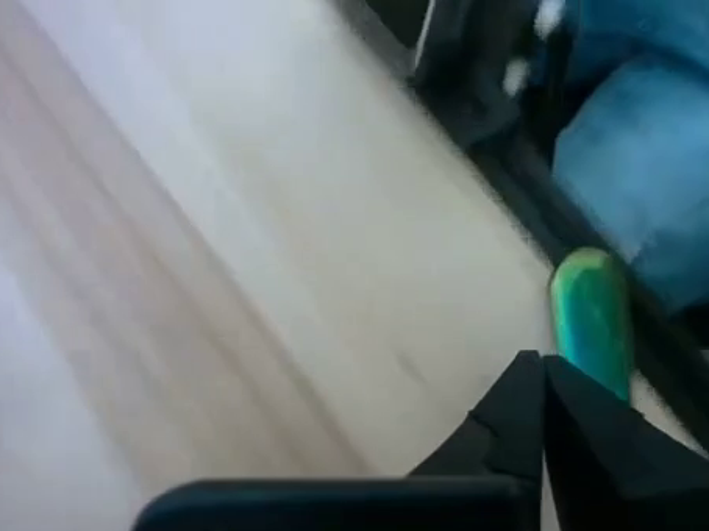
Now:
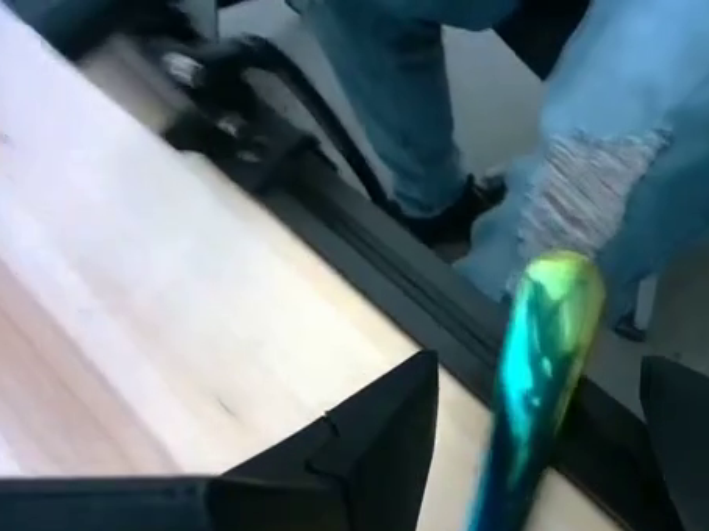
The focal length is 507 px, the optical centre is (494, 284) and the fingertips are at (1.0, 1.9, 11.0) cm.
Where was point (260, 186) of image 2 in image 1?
[474, 143]
